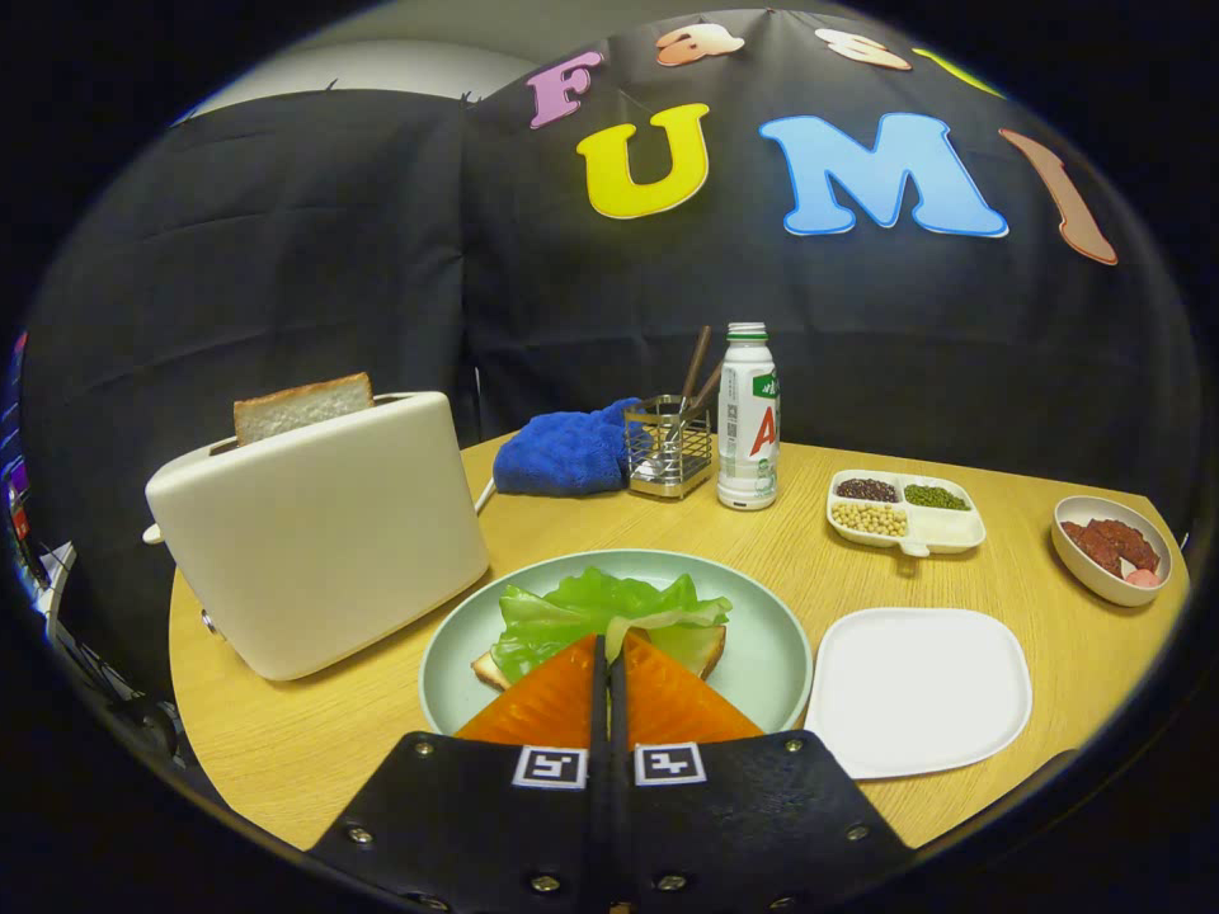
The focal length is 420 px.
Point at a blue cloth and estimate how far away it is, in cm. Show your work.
Position in the image: (564, 458)
Opposite edges: (495, 461), (624, 443)
Span in pixels = sqrt((624 - 495)^2 + (461 - 443)^2) = 130 px
Physical span ≈ 15.9 cm
Distance = focal length * physical span / span in pixels = 420 * 15.9 / 130 = 51.4 cm
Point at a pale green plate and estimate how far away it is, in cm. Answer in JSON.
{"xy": [761, 677], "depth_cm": 18.7}
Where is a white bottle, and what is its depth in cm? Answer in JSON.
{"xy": [749, 391], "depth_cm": 36.2}
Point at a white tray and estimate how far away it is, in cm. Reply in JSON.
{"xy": [947, 531], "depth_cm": 27.7}
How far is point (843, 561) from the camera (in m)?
0.29
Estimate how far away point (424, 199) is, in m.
0.81
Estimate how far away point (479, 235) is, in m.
0.89
